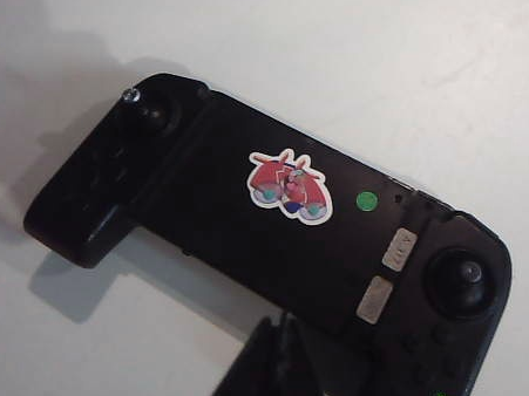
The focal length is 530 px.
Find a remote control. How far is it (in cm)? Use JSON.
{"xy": [279, 220], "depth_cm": 25.4}
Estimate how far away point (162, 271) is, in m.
0.28
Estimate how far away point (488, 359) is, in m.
0.25
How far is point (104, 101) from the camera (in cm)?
31.8
